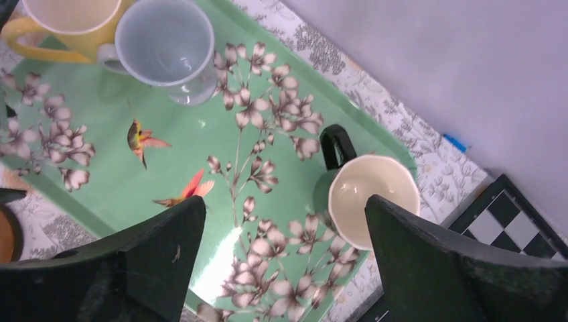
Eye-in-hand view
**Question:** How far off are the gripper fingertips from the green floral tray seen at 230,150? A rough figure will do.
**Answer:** ~22 centimeters.

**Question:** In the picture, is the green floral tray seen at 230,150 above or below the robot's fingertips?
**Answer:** Above.

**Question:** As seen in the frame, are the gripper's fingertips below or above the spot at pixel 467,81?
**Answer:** Below.

